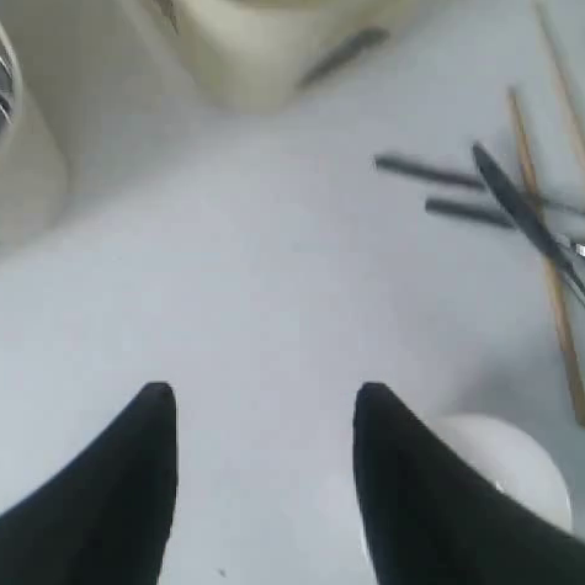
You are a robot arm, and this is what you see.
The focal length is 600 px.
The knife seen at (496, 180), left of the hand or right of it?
Right.
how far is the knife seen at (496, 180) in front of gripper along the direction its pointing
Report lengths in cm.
29.4 centimetres.
